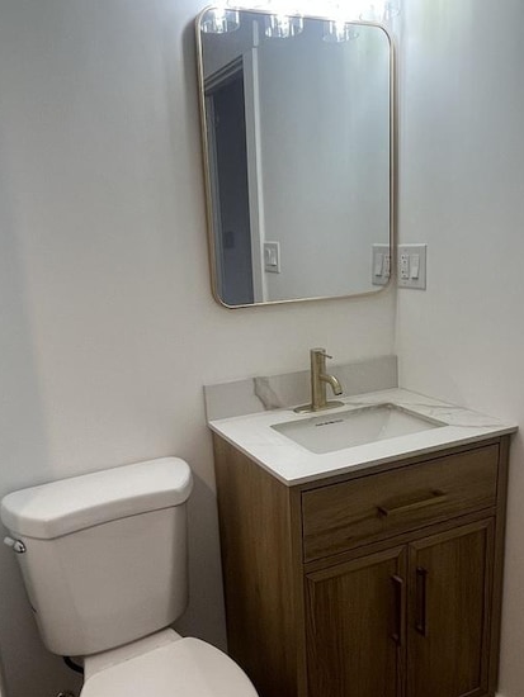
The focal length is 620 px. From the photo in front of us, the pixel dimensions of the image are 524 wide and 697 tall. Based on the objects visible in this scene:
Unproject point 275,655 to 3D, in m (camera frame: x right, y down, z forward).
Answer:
(0.03, 0.77, 1.50)

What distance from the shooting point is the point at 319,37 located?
5.62 ft

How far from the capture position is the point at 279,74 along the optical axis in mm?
1690

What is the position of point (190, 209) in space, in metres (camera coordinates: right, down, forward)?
(-0.18, -0.36, 1.62)

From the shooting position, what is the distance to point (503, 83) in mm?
1474

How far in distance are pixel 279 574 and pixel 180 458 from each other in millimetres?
454

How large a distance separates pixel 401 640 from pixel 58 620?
829 mm

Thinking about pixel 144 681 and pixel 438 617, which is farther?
pixel 438 617

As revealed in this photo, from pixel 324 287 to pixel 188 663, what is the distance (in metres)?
1.06

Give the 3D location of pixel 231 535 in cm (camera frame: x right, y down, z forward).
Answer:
(-8, 52, 168)

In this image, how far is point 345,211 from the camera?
1.82 metres

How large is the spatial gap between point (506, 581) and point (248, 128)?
139cm

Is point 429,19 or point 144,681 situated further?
point 429,19

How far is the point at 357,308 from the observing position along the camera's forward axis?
1.88 metres

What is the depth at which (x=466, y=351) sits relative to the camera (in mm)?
1673

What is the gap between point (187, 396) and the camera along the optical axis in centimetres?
168

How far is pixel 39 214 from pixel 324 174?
31.1 inches

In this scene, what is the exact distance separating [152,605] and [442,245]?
3.97 feet

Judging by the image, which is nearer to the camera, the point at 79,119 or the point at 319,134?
the point at 79,119

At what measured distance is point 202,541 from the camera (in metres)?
1.77

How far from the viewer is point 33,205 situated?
57.4 inches
